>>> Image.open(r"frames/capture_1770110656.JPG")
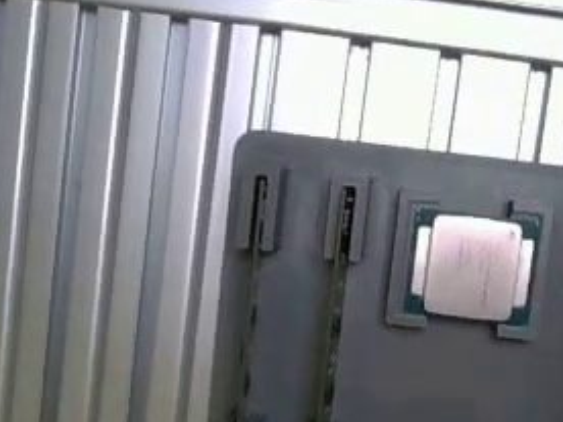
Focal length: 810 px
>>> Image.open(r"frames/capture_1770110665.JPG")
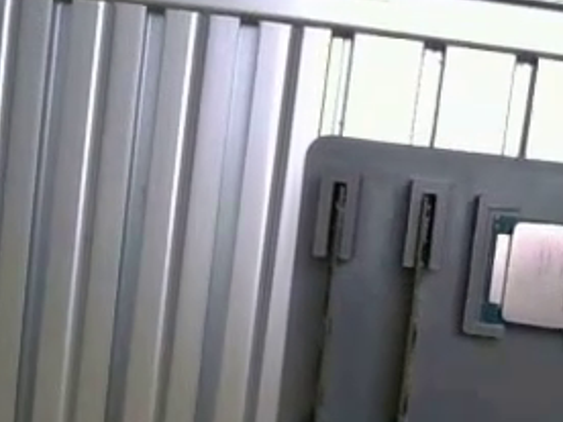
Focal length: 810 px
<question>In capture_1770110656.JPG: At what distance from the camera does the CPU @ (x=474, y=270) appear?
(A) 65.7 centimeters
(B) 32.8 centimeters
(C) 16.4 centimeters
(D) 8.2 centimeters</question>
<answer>B</answer>
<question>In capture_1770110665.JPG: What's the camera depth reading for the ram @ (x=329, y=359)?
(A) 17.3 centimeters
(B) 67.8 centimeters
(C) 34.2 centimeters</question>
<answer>C</answer>
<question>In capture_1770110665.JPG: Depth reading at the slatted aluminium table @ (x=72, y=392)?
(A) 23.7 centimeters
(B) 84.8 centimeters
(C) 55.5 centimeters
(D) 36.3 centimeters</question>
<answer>D</answer>
